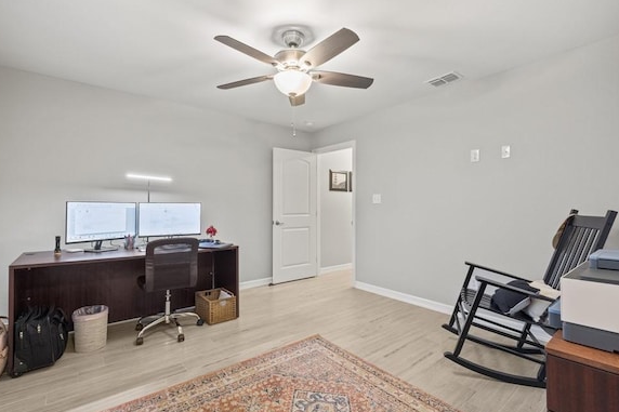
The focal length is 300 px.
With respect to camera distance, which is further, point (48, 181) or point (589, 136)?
point (48, 181)

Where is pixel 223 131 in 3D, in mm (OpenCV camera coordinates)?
(-1133, -980, 3962)

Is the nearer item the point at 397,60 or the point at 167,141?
the point at 397,60

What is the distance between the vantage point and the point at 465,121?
3.04 m

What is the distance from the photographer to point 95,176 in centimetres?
304

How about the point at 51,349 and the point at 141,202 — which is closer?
the point at 51,349

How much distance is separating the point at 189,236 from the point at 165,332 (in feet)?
3.52

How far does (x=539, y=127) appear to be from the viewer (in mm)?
2563

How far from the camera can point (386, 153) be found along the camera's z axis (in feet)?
12.5

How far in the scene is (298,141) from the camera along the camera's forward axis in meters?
4.79

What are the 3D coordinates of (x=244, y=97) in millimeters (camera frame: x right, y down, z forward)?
(-741, -1222, 3411)

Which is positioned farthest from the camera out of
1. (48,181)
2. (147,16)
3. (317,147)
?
(317,147)

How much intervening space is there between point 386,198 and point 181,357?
9.13 ft

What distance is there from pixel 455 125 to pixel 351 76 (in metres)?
1.55

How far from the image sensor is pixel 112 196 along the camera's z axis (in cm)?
312

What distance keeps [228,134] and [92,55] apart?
1.74 metres

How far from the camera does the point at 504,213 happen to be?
2772 millimetres

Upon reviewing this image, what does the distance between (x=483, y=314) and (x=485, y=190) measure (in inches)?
47.8

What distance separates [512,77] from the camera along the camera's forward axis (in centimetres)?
271

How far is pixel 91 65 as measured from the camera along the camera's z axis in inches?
102

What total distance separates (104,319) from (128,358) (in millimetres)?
413

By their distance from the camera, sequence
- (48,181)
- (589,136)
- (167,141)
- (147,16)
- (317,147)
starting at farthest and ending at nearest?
(317,147) > (167,141) > (48,181) > (589,136) > (147,16)

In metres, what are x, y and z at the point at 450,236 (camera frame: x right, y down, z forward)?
(1.47, 0.32, 3.17)
